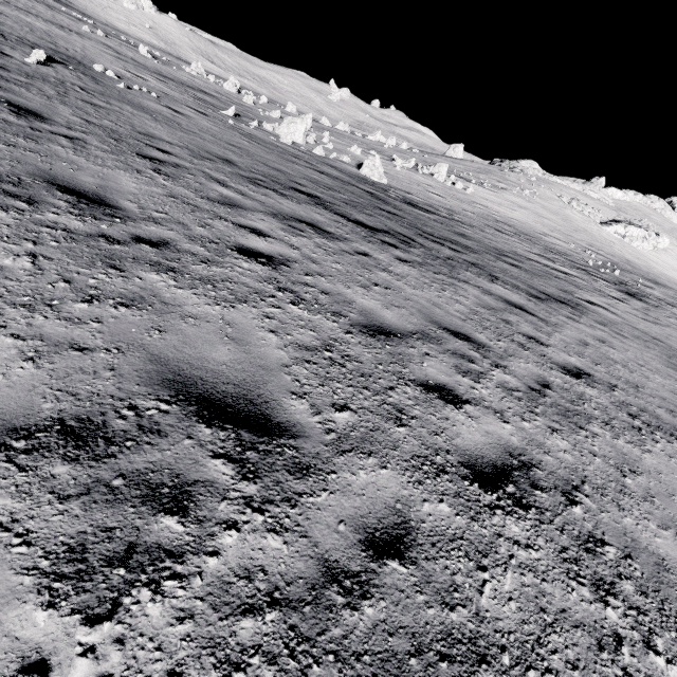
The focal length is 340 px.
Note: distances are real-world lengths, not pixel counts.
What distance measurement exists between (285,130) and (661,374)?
21.8m

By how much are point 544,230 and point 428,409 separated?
110 feet

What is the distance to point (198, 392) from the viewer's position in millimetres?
2549

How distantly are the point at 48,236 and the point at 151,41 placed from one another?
79720mm

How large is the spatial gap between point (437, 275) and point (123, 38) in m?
44.7

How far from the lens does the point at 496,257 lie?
45.6 feet

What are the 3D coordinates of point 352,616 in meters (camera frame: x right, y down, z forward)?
(0.07, 1.44, 1.75)

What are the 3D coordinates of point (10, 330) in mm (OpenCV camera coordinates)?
(-2303, -56, 2373)

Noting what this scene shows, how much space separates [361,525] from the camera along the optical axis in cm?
218

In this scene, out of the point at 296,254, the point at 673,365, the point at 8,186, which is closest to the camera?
the point at 8,186

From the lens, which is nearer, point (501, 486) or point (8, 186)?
point (501, 486)

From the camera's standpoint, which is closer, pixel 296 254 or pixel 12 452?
pixel 12 452

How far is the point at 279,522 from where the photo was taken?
78.8 inches

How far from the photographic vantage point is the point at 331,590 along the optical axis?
5.94ft

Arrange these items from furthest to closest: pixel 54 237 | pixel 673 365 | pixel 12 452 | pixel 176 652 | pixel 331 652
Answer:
1. pixel 673 365
2. pixel 54 237
3. pixel 12 452
4. pixel 331 652
5. pixel 176 652

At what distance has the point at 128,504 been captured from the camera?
179 cm

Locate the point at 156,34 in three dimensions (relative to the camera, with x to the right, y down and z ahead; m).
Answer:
(-33.84, -56.41, 62.78)

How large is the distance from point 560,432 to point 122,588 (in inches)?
178

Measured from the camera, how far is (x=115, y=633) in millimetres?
1391

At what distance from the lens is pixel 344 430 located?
9.20 ft

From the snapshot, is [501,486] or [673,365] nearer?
[501,486]

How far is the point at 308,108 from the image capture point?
77.6 meters

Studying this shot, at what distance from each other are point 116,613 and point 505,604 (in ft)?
7.04
